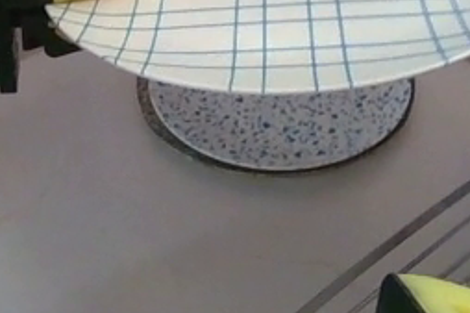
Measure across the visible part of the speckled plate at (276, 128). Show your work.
True span ≈ 22.9 cm
Opposite edges: (148, 126), (400, 126)
Span in pixels = 400 - 148 = 252 px
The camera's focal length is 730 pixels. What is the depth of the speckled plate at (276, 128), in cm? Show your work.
Depth = focal length · true span / span in pixels = 730 · 22.9 / 252 = 66.3 cm
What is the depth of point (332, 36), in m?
0.301
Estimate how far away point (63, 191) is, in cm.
66.3
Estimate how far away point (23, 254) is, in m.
0.614
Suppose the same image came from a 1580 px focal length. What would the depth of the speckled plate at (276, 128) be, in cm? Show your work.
Depth = focal length · true span / span in pixels = 1580 · 22.9 / 252 = 143.6 cm
